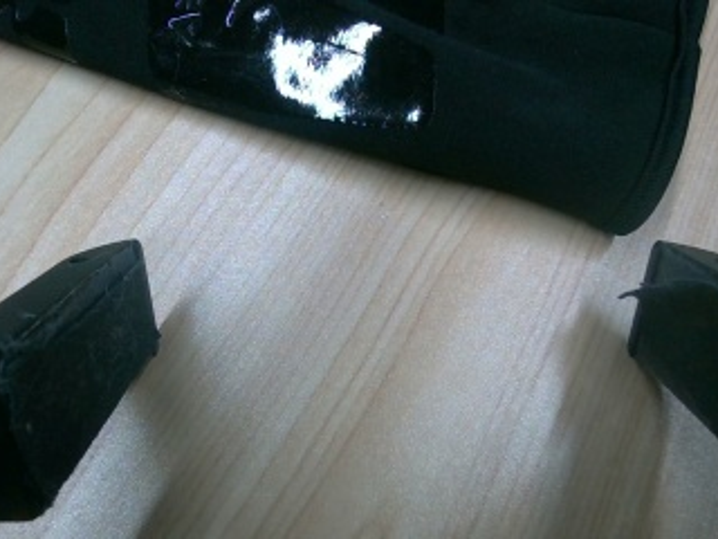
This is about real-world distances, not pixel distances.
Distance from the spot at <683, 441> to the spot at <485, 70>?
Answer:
8.3cm.
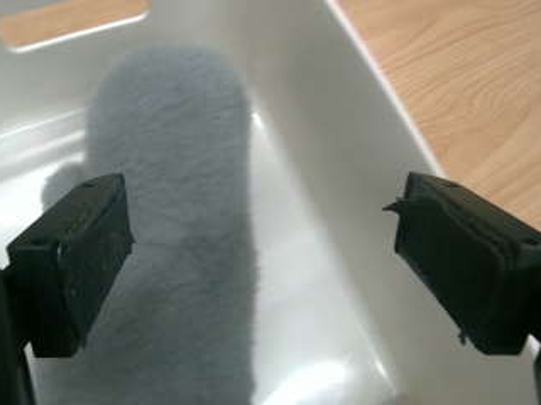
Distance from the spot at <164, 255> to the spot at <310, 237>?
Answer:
8.8cm.
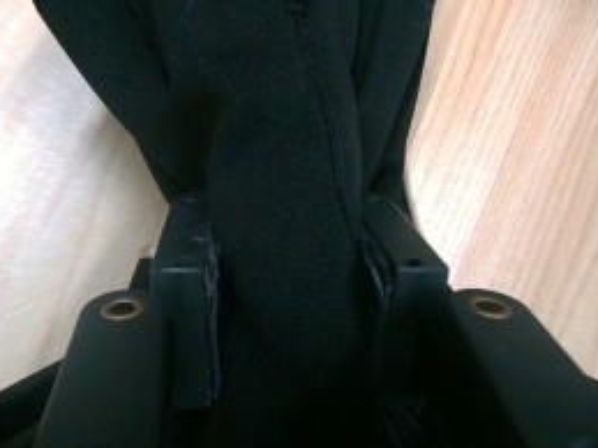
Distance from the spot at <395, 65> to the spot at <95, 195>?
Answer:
7.7cm.
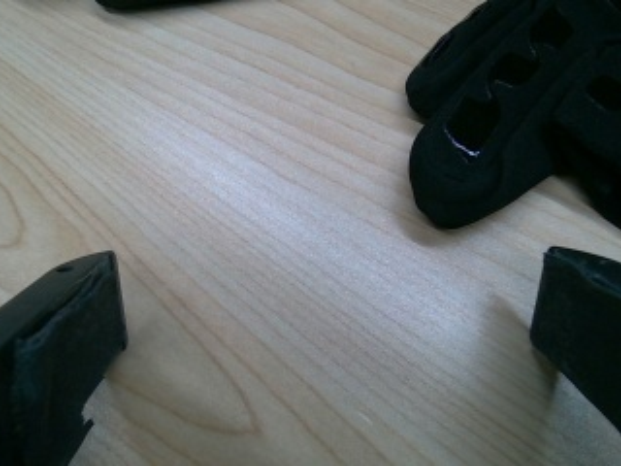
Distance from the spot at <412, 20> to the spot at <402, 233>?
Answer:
8.5cm.
